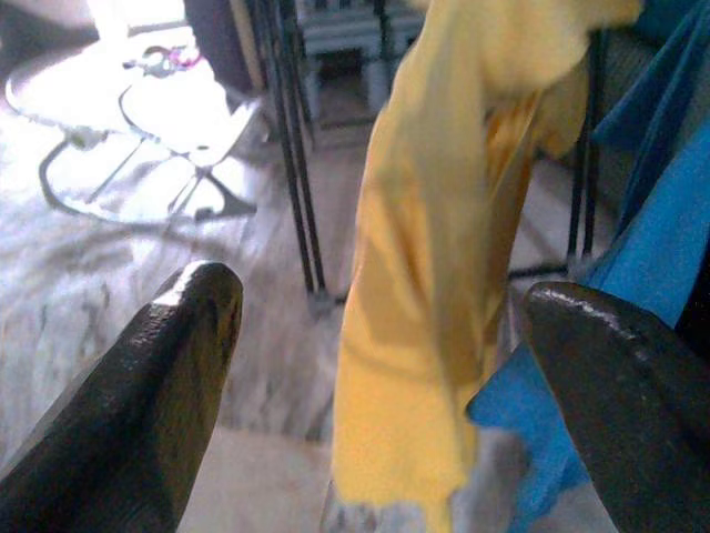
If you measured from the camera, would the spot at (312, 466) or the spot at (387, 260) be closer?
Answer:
the spot at (387, 260)
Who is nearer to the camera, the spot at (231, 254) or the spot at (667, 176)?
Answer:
the spot at (667, 176)
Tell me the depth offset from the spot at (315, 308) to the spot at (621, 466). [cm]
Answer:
-86.1 cm
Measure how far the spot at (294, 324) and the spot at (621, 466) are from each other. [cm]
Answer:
88.6 cm
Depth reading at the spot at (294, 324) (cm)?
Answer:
93.3 cm
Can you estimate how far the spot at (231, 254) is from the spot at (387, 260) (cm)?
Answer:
93.1 cm
